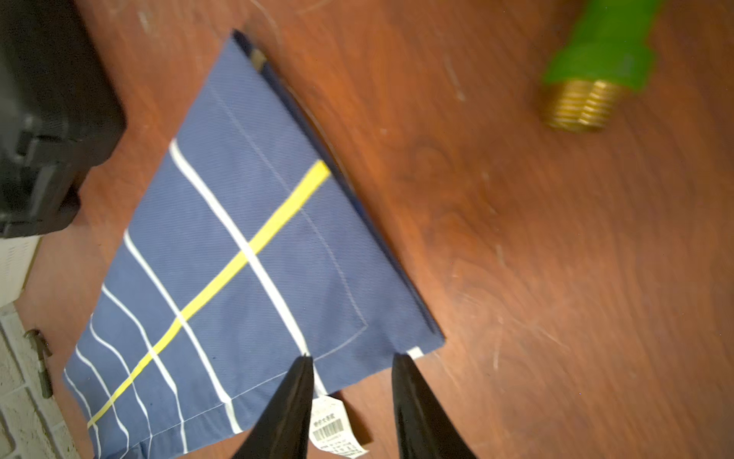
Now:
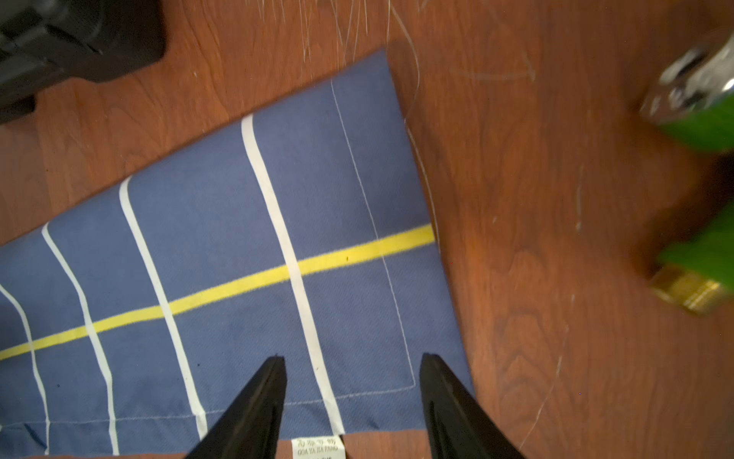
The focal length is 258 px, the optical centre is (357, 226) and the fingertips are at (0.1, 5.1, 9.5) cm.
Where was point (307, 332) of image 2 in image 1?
[276, 303]
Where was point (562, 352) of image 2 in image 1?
[498, 239]
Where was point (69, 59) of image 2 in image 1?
[65, 154]
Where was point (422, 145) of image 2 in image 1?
[303, 93]
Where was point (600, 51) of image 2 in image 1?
out of view
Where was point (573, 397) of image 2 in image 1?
[529, 284]
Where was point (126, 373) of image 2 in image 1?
[182, 381]
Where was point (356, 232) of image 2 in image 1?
[275, 196]
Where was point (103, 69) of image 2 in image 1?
[91, 152]
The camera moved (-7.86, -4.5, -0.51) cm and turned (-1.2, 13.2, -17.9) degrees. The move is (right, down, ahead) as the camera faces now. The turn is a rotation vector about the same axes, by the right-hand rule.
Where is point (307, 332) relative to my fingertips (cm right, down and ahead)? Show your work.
Match in image 1: (276, 303)
Lens distortion: small
With the camera's turn undone = (276, 303) rotated by (1.2, -13.2, 17.9) degrees = (183, 264)
Parallax in x = 183 − 307 = -124 px
Pixels from centre = 183 − 357 = -174 px
Depth = (focal length × move right − pixels from centre × move ahead) ÷ parallax = (258 × (-7.86) − (-174) × (-0.51)) ÷ (-124) = (-2027.88 − 88.74) ÷ (-124) = -2116.62 ÷ (-124) = 17.1 cm
Right of the camera ≈ -3.3 cm
Down from the camera ≈ 6.6 cm
Offset = (right, down, depth) − fingertips = (-3.3, 6.6, 17.1) − (0.1, 5.1, 9.5) = (-3.4, 1.5, 7.6) cm
If I closed now, would that point be between the fingertips? no
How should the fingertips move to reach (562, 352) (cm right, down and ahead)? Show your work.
Match in image 1: (498, 239)
Lens distortion: small
With the camera's turn undone = (498, 239) rotated by (1.2, -13.2, 17.9) degrees = (420, 263)
Parallax in x = 420 − 562 = -142 px
Pixels from centre = 420 − 357 = 63 px
Depth = (focal length × move right − pixels from centre × move ahead) ÷ parallax = (258 × (-7.86) − 63 × (-0.51)) ÷ (-142) = (-2027.88 − (-32.13)) ÷ (-142) = -1995.75 ÷ (-142) = 14.1 cm
Right of the camera ≈ 11.3 cm
Down from the camera ≈ 6.5 cm
Offset = (right, down, depth) − fingertips = (11.3, 6.5, 14.1) − (0.1, 5.1, 9.5) = (11.2, 1.4, 4.6) cm
If I closed now, would that point be between the fingertips? no
